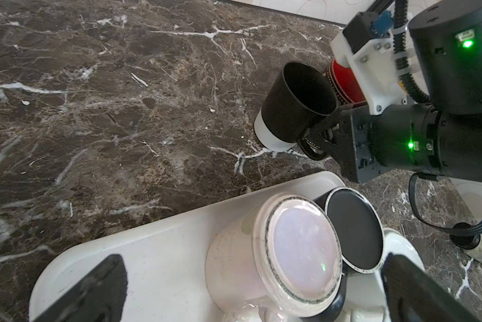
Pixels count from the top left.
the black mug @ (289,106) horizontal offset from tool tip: right 44 millimetres
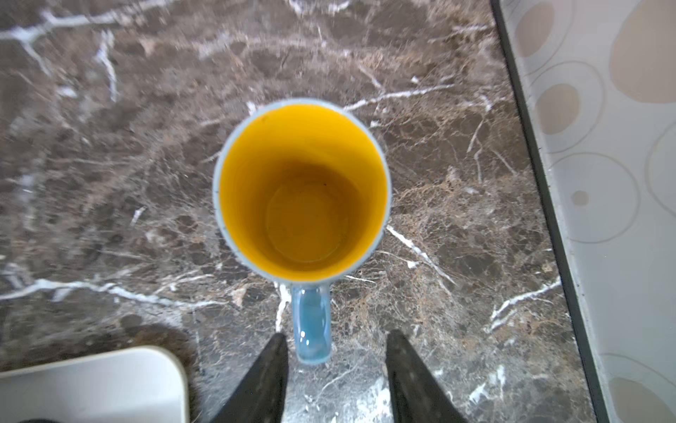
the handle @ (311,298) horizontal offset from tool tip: left 11 millimetres
